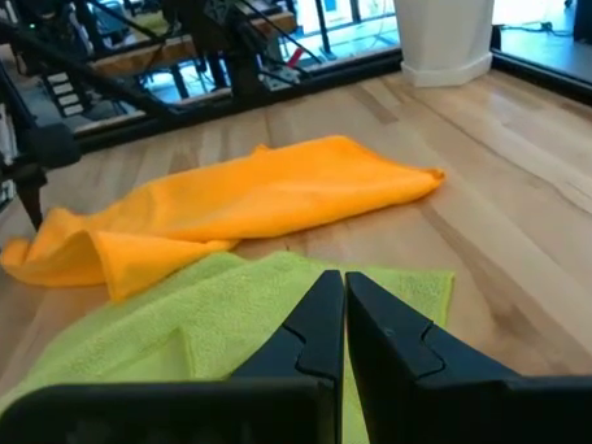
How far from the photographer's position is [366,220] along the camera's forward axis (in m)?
0.37

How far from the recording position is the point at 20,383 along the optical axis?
11.71 inches

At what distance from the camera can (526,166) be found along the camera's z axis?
15.08 inches

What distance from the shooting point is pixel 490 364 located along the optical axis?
6.3 cm

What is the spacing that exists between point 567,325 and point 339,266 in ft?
0.51

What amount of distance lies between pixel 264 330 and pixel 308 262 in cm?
7.3

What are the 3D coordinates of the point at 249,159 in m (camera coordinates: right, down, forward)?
(-0.052, -0.072, 0.490)

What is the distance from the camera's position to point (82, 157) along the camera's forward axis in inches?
27.05

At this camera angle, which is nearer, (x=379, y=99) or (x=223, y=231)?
(x=223, y=231)

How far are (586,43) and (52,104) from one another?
3591 millimetres

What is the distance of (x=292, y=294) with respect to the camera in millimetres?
309

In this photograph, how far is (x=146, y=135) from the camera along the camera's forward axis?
0.70 m

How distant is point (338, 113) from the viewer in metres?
0.60

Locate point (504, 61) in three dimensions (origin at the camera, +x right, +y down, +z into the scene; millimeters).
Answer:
(302, -232, 596)

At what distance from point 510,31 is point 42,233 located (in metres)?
4.45

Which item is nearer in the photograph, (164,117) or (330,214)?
(330,214)

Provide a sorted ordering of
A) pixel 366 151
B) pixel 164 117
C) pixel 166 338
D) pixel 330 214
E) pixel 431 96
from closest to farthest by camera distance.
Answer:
pixel 166 338 < pixel 330 214 < pixel 366 151 < pixel 431 96 < pixel 164 117

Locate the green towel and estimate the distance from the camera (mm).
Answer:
(197, 335), 284 mm
